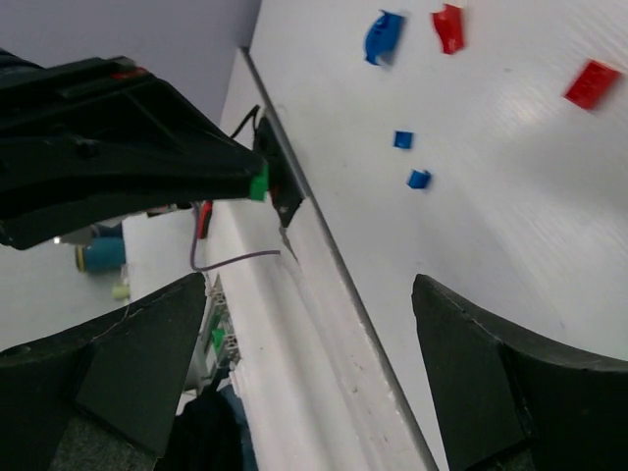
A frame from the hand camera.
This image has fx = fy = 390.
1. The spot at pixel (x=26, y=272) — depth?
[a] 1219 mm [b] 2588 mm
b
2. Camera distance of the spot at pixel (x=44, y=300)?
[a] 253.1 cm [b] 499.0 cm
a
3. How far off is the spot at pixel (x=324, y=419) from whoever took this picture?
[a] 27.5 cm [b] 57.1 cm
b
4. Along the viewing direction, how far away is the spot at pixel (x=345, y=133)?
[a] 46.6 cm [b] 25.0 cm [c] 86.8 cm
a
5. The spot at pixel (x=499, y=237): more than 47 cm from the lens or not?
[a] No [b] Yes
a
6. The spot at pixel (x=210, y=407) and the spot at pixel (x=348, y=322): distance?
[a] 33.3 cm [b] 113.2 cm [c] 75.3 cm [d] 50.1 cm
c
